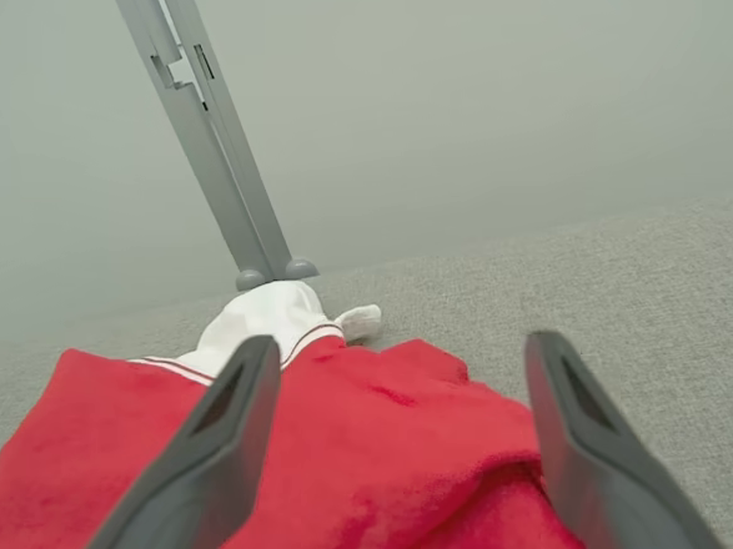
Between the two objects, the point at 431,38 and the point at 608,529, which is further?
the point at 431,38

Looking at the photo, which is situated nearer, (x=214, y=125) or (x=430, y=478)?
(x=430, y=478)

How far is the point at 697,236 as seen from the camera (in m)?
0.361

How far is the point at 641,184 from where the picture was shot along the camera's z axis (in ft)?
2.242

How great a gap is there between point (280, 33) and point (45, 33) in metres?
0.253

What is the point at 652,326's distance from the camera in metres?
0.293

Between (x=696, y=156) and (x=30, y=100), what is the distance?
73.8 cm

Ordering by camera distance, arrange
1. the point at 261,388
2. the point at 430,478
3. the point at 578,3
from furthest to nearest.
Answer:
the point at 578,3 → the point at 430,478 → the point at 261,388

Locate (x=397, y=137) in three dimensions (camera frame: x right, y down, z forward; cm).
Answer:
(3.6, -14.9, 68.2)

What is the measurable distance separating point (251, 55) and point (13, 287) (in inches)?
18.34

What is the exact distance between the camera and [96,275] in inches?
31.86

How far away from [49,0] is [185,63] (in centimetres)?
14.9

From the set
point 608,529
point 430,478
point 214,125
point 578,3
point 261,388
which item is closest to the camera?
point 608,529

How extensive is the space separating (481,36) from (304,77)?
0.187 meters

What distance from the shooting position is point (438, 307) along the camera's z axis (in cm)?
35.9

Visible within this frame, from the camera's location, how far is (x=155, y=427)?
282mm

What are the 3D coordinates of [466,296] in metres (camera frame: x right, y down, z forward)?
(0.060, 0.013, 0.362)

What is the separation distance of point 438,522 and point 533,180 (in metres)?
0.554

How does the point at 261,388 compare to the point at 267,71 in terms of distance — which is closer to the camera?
the point at 261,388

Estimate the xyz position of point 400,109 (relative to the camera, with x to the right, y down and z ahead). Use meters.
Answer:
(0.037, -0.176, 0.666)

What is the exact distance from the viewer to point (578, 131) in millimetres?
661

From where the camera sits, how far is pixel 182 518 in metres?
0.071

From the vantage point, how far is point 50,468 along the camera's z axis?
0.257 m
